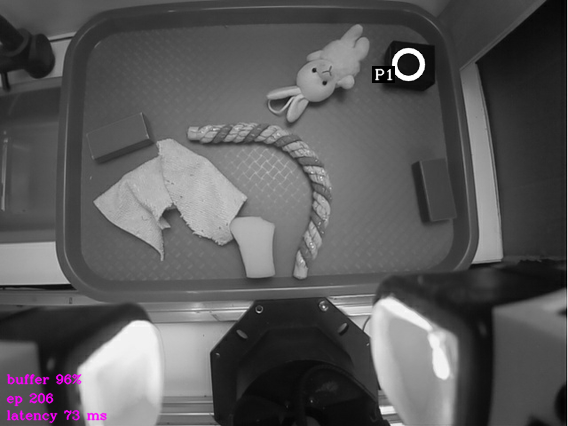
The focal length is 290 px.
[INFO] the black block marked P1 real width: 2.0 inches
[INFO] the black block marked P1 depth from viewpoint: 10.9 inches
